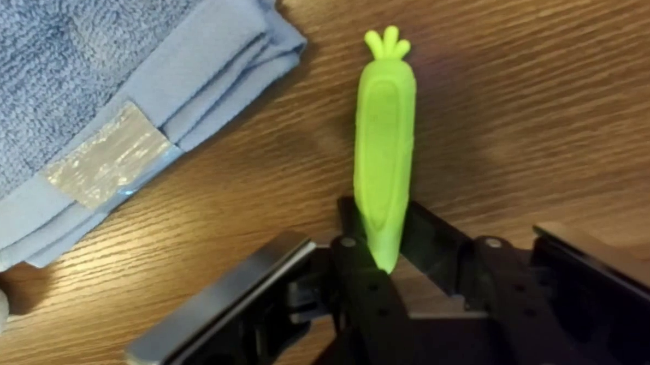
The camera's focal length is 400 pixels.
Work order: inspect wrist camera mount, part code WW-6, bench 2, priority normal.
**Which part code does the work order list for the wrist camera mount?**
WW-6

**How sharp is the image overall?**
Slightly soft and blurry

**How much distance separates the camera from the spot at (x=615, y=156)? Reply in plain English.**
Measured from the camera, the spot at (x=615, y=156) is 14.5 cm away.

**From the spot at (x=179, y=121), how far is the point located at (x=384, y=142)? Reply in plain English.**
The segment joining the spot at (x=179, y=121) and the point located at (x=384, y=142) has a length of 7.6 cm.

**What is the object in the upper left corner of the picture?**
It is a folded blue cloth that looks like a towel.

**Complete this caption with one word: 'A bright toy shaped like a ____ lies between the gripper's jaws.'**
Carrot

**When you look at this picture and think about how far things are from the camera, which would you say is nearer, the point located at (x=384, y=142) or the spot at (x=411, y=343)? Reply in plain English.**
Between the spot at (x=411, y=343) and the point located at (x=384, y=142), the nearer to the camera turns out to be the spot at (x=411, y=343).

